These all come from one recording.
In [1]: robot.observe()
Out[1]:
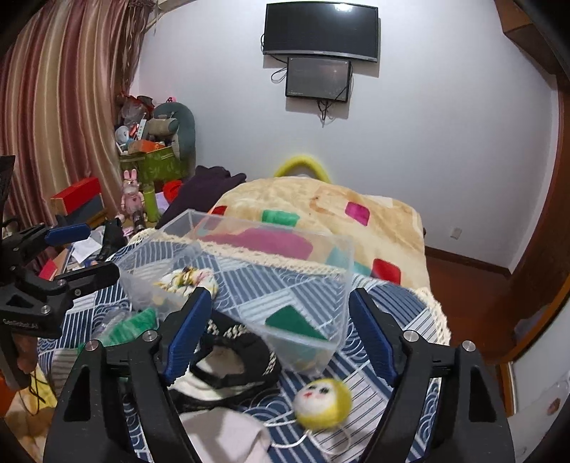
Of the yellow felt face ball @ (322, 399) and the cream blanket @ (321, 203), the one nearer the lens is the yellow felt face ball.
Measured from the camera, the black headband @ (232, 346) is 13.6 cm away.
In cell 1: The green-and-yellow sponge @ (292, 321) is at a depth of 20.9 cm.
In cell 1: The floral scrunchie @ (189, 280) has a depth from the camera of 27.9 cm.
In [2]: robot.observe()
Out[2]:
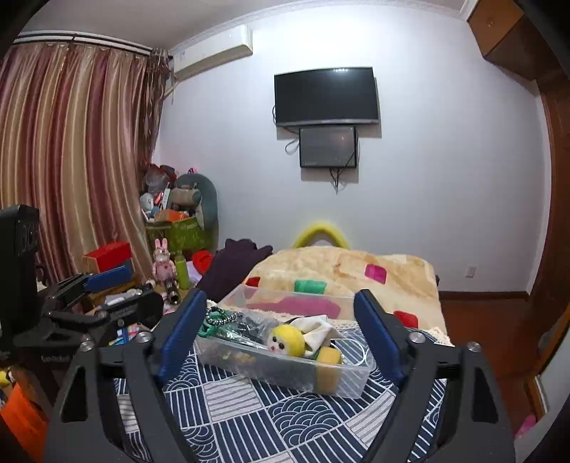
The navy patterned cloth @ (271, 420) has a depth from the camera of 20.2 cm.
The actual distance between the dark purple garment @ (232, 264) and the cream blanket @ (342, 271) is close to 44.1 cm.
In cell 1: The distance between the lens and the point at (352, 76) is 105.8 cm.
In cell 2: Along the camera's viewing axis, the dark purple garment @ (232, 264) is 89.3 cm out.
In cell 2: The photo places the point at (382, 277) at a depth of 73.2 cm.
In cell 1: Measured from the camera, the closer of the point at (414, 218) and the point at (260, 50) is the point at (414, 218).
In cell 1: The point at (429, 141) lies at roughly 109.5 cm from the camera.
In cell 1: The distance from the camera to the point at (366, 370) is 17.4 cm.
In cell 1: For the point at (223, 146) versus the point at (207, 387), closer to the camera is the point at (207, 387).
